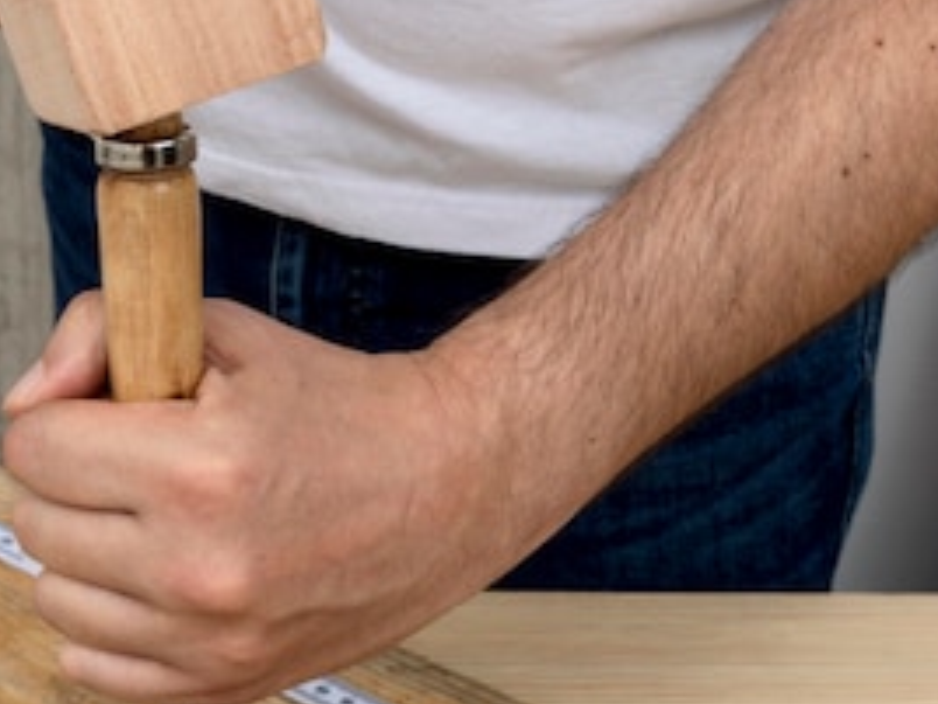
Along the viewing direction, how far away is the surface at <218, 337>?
91.6 cm.
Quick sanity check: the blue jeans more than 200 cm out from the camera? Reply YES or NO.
NO.
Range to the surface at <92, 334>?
91.6 cm.
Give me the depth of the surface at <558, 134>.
120.0 cm.
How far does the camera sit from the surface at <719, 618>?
118.8 cm.
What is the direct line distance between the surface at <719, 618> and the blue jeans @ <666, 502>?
10.1 cm.
